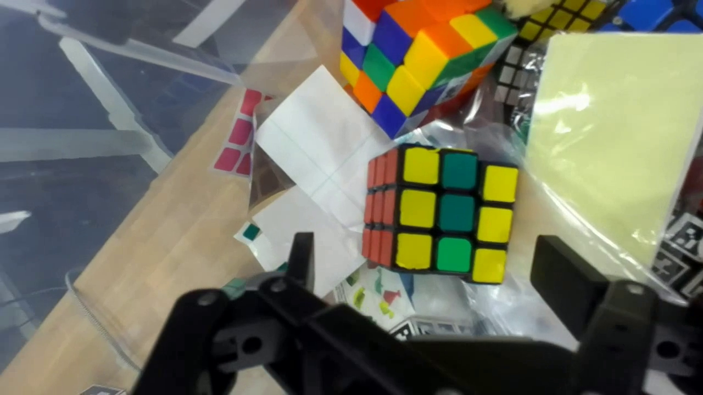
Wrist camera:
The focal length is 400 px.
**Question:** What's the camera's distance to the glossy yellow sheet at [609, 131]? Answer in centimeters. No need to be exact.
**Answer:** Roughly 16 centimeters

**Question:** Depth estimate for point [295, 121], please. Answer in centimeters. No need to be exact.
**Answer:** Roughly 22 centimeters

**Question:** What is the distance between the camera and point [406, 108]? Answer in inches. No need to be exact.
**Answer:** Roughly 7 inches

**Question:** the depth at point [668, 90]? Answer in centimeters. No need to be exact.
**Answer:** Roughly 15 centimeters

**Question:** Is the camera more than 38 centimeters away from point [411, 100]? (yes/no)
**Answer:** No

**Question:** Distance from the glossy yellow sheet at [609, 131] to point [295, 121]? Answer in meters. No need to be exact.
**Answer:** Roughly 0.15 meters

